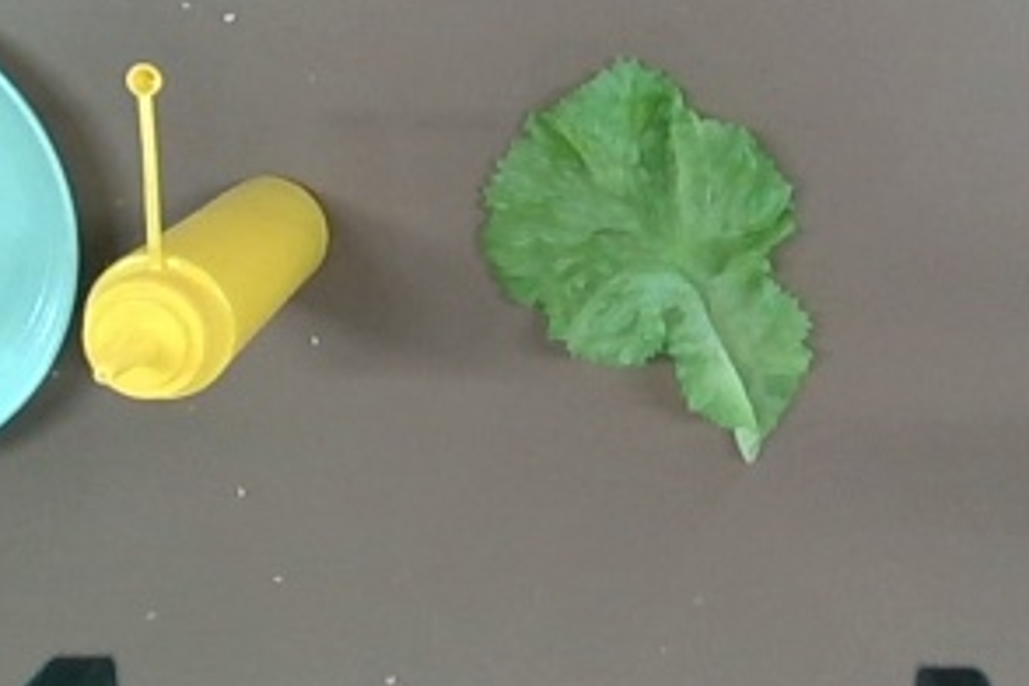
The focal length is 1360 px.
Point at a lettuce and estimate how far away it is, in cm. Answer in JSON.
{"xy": [635, 215], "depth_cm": 54.6}
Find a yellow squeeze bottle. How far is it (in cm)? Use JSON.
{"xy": [183, 302], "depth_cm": 41.2}
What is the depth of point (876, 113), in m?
0.546
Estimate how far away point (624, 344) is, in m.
0.538
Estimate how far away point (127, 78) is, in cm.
49.5
